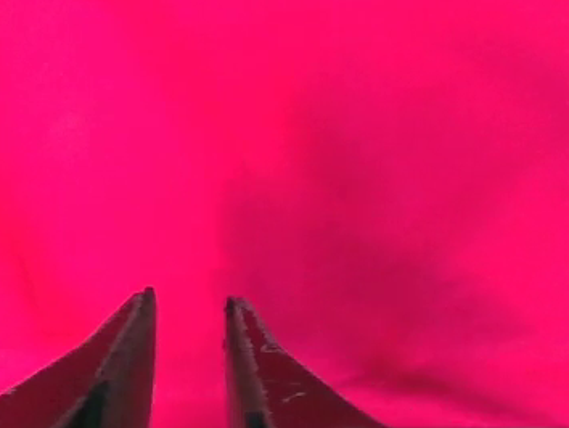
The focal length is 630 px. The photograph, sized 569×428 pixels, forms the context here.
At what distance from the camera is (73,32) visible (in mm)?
184

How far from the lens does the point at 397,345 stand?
0.761ft

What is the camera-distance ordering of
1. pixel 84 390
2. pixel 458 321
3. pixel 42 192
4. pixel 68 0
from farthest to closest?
1. pixel 458 321
2. pixel 42 192
3. pixel 68 0
4. pixel 84 390

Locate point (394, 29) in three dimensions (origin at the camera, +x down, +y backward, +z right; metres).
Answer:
(-0.056, -0.199, 0.033)

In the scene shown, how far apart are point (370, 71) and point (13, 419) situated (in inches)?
6.11

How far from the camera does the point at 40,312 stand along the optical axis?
214 millimetres

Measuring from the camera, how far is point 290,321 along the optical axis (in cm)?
22.5

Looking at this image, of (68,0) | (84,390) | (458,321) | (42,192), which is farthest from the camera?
(458,321)

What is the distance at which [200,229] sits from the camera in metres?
0.209

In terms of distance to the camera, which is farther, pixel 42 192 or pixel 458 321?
pixel 458 321

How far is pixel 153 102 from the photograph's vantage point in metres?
0.194

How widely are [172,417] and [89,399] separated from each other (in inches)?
5.80

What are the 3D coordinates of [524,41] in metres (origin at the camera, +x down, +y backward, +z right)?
(-0.054, -0.207, 0.075)

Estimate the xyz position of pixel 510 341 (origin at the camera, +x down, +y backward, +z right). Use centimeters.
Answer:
(4.7, -23.7, 8.1)

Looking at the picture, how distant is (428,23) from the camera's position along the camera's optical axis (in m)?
0.201

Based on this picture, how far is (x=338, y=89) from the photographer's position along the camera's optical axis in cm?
20.1

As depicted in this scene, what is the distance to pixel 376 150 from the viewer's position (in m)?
0.208

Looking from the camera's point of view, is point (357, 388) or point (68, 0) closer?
point (68, 0)

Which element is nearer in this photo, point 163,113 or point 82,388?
point 82,388

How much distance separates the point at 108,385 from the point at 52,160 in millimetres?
120

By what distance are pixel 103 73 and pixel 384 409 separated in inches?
6.24

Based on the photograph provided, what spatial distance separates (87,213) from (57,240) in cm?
1.5

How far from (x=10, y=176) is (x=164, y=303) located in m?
0.068
